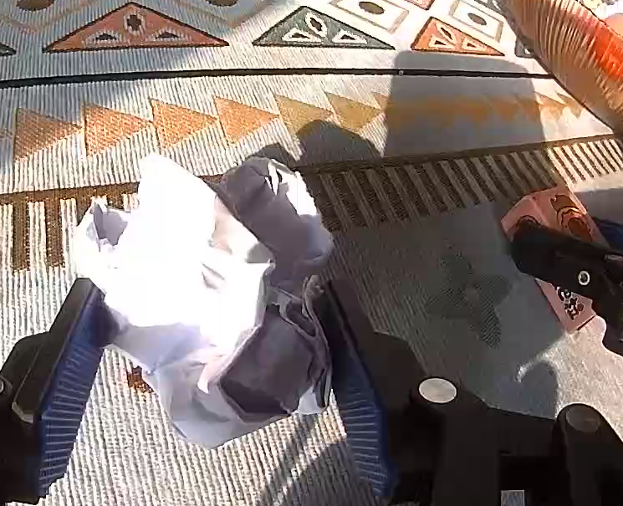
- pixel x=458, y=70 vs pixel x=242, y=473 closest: pixel x=242, y=473
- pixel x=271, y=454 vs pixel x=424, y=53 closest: pixel x=271, y=454
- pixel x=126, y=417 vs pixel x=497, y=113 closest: pixel x=126, y=417
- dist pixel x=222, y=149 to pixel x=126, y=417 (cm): 10.6
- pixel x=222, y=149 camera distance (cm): 18.8
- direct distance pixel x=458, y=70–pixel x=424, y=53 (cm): 2.3
